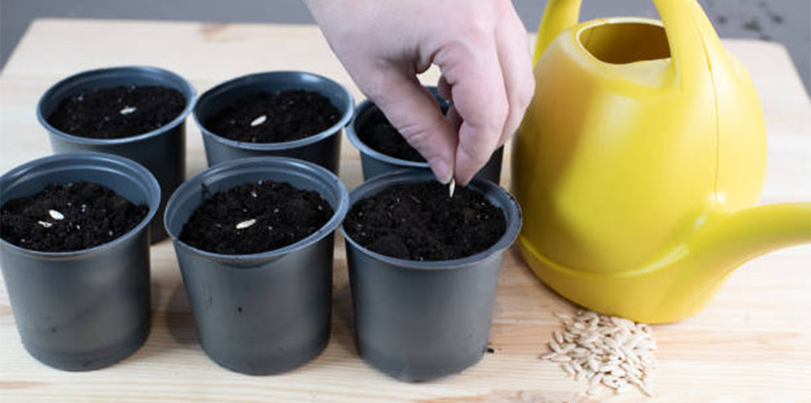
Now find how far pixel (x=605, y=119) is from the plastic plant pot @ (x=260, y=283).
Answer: 19.9 cm.
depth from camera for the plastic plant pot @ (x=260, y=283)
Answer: 62.9 cm.
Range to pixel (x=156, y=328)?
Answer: 69.8 cm.
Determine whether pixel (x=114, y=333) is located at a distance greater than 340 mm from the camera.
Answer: Yes.
